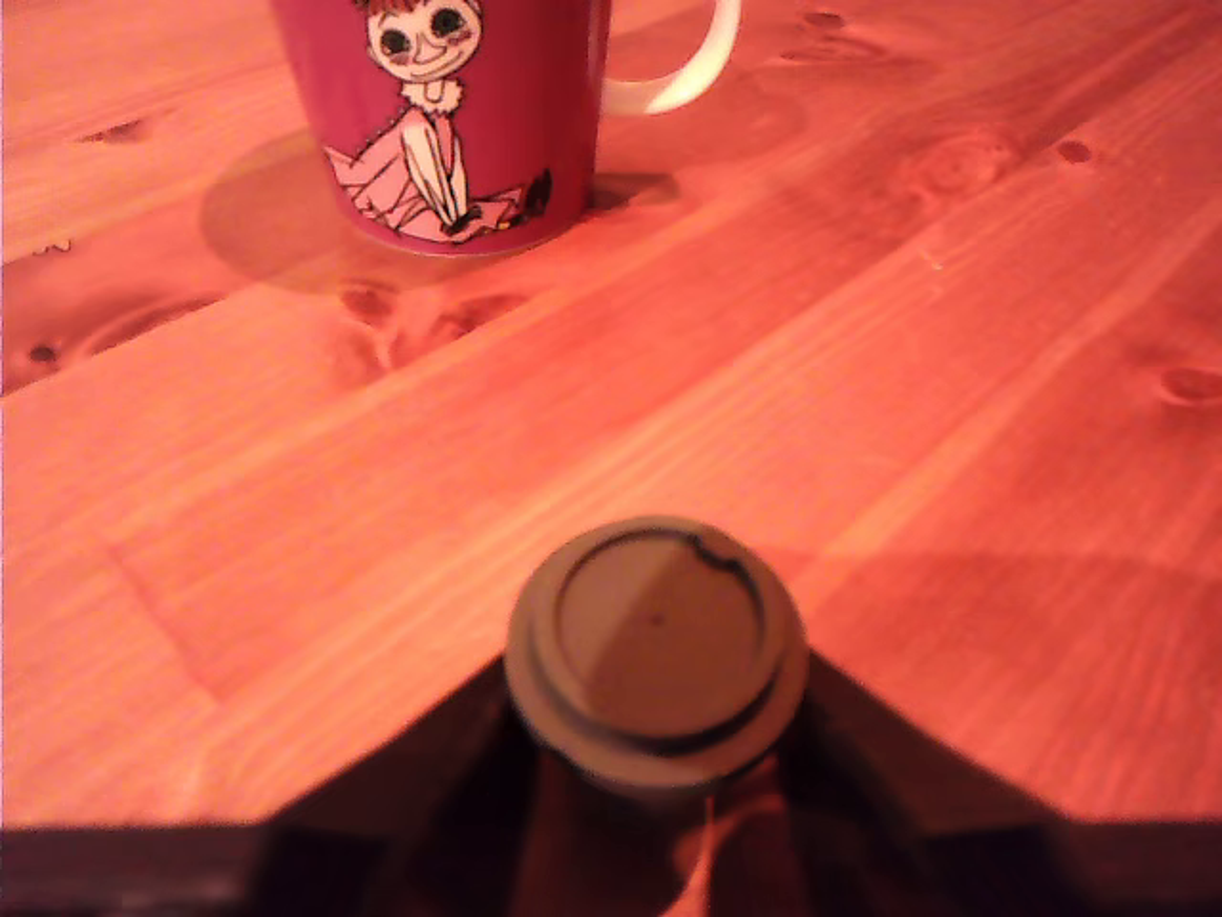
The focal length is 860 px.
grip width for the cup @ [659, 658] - 3.2 cm
